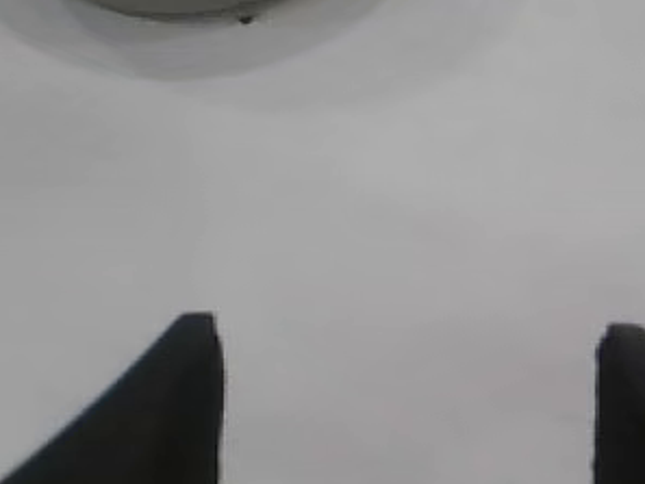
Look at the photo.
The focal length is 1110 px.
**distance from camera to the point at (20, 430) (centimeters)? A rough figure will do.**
37

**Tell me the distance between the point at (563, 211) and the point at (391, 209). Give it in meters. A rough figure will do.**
0.06

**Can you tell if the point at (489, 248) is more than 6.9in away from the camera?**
Yep.

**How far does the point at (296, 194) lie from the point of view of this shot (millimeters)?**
416

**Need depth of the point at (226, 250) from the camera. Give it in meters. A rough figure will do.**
0.40

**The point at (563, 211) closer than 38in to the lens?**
Yep.

